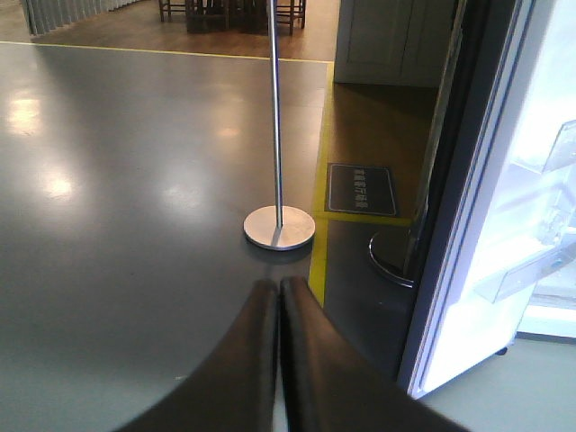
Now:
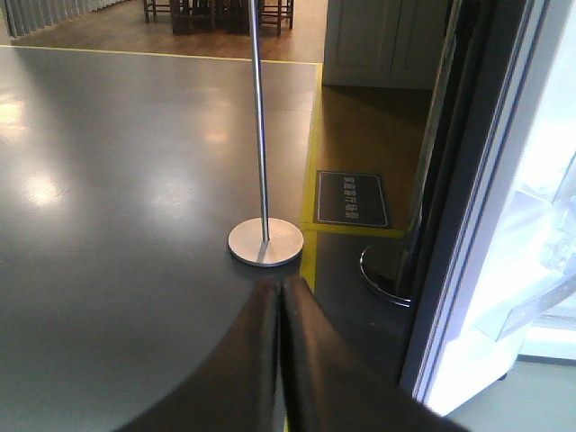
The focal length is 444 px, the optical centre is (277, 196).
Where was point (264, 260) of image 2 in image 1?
[277, 244]
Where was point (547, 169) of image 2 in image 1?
[538, 144]
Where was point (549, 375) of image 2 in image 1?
[548, 352]
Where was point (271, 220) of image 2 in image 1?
[284, 207]
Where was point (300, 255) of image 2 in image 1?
[312, 240]
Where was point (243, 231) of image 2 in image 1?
[257, 218]
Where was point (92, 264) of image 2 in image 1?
[115, 246]
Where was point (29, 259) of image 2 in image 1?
[56, 241]
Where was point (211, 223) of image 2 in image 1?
[226, 211]
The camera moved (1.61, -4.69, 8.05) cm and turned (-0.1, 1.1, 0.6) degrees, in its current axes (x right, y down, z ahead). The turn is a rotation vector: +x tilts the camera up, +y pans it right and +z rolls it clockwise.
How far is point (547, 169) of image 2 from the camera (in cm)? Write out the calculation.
Same point in image 1: (538, 144)
Lens distortion: small
With the camera's turn undone = (538, 144) rotated by (0.1, -1.1, -0.6) degrees = (526, 141)
Parallax in y = 141 − 169 = -28 px
Pixels from centre = 141 − 196 = -55 px
Depth = (focal length × move down − pixels from centre × move ahead) ÷ parallax = (444 × (-4.69) − (-55) × 8.05) ÷ (-28) = (-2082.36 − (-442.75)) ÷ (-28) = -1639.61 ÷ (-28) = 58.6 cm
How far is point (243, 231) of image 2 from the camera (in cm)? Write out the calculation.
Same point in image 1: (257, 218)
Lens distortion: small
With the camera's turn undone = (257, 218) rotated by (0.1, -1.1, -0.6) degrees = (249, 217)
Parallax in y = 217 − 231 = -14 px
Pixels from centre = 217 − 196 = 21 px
Depth = (focal length × move down − pixels from centre × move ahead) ÷ parallax = (444 × (-4.69) − 21 × 8.05) ÷ (-14) = (-2082.36 − 169.05) ÷ (-14) = -2251.41 ÷ (-14) = 160.8 cm
